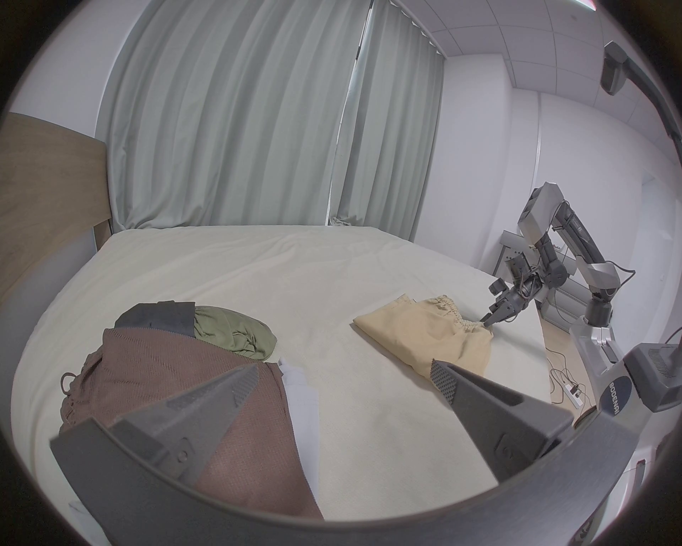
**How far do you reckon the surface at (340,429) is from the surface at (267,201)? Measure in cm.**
roughly 123.0 centimeters

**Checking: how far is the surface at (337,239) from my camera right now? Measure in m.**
roughly 1.058 meters

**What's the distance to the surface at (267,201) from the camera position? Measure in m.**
roughly 1.103 meters

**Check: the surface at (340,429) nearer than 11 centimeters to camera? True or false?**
false

